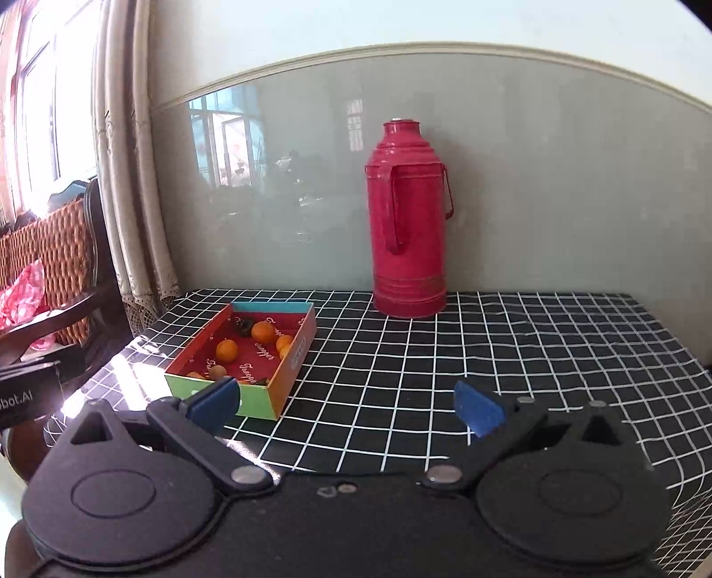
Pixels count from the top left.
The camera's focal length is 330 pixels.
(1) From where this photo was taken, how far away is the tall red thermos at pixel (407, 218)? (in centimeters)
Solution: 54.0 centimeters, roughly.
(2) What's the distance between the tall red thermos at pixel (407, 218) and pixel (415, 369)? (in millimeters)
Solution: Around 250 millimeters, point to point.
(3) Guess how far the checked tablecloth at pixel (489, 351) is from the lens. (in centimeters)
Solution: 49.0 centimeters, roughly.
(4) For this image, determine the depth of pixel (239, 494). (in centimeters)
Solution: Approximately 5.1 centimeters.
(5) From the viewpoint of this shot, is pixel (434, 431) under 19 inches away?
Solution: Yes.
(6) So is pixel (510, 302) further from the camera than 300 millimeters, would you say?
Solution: Yes.
